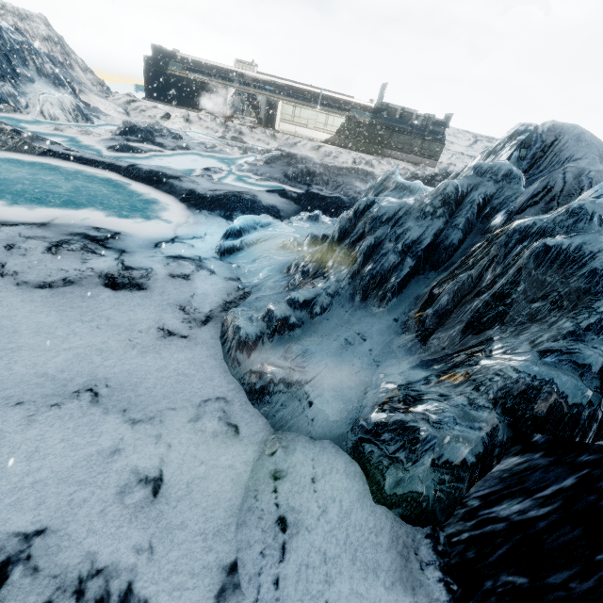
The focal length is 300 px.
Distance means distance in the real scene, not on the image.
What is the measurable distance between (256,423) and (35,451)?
2.92 m

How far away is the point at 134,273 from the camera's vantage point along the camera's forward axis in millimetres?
7340

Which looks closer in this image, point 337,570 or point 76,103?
point 337,570

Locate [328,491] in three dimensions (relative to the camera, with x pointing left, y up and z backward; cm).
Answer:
(-34, -242, -384)

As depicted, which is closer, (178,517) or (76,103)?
(178,517)

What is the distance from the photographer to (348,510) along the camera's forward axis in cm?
368

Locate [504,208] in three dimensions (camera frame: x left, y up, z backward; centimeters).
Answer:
(-346, 158, -514)

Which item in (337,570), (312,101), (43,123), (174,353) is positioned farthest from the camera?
(312,101)

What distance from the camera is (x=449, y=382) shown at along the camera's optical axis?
365 cm

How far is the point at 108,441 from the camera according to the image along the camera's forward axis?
4.22 metres

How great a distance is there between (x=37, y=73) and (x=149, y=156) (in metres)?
13.5

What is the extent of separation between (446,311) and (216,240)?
8029 millimetres

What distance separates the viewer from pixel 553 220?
379 centimetres

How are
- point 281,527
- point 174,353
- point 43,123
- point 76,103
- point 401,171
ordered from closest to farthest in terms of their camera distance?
1. point 281,527
2. point 174,353
3. point 43,123
4. point 76,103
5. point 401,171

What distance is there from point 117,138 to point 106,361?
19.2 m

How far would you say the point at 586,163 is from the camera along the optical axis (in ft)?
16.0

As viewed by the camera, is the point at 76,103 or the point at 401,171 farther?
the point at 401,171

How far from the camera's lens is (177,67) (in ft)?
102

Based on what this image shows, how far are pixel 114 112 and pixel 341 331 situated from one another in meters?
30.6

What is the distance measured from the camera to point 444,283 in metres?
4.84

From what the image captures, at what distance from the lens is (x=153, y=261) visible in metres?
7.99

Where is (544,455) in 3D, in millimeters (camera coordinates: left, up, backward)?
(-2208, -1402, -2744)

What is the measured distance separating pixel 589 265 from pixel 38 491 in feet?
22.2
